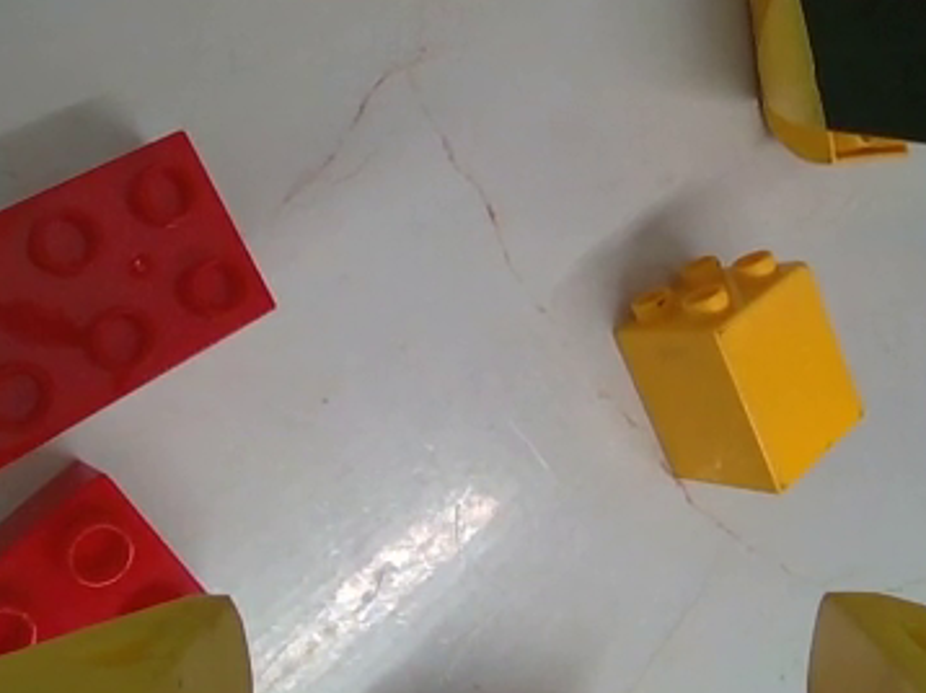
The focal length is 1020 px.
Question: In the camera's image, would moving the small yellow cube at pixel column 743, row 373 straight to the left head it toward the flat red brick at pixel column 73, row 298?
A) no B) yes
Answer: B

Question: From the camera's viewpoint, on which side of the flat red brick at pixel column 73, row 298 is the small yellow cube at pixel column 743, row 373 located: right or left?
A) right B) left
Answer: A

